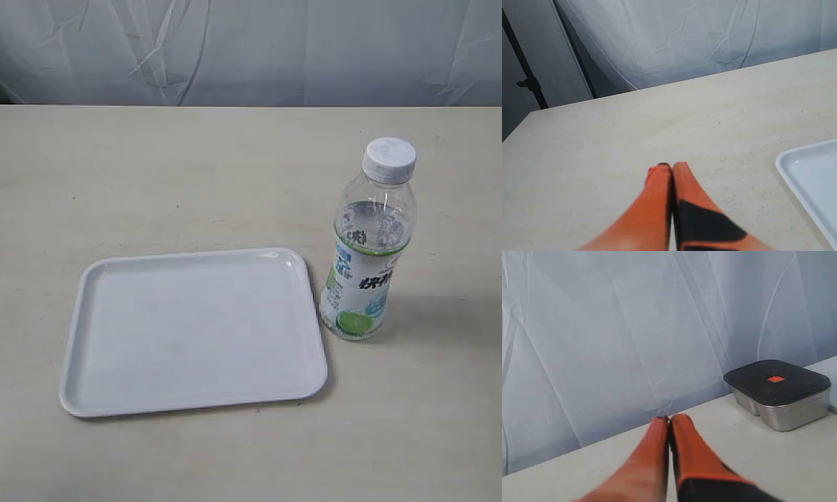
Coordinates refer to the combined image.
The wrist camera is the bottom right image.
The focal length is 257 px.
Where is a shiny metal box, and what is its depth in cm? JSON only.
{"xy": [779, 400], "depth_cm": 46.5}
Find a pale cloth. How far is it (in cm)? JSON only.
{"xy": [607, 330], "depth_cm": 67.9}
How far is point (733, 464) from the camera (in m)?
0.44
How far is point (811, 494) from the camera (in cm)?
34.5
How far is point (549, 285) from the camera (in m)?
0.64
